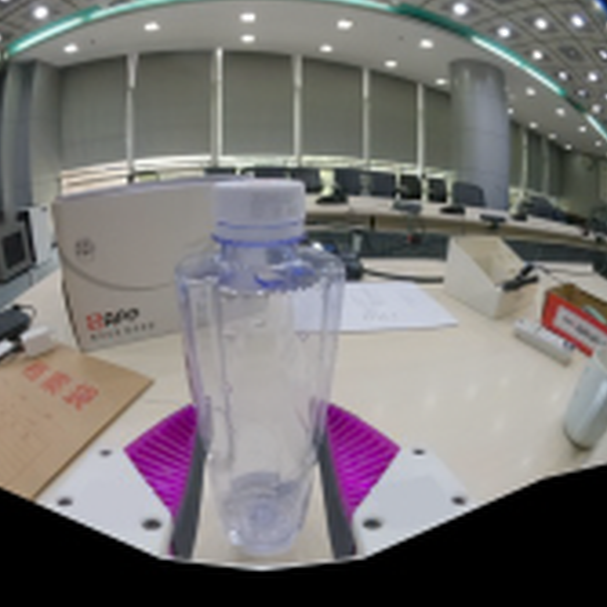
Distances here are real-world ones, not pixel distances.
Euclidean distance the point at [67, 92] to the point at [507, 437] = 19.4 ft
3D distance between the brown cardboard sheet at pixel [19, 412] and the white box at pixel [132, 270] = 0.8 ft
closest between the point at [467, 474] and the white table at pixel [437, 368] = The point at [467, 474]
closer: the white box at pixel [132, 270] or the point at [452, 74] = The white box at pixel [132, 270]
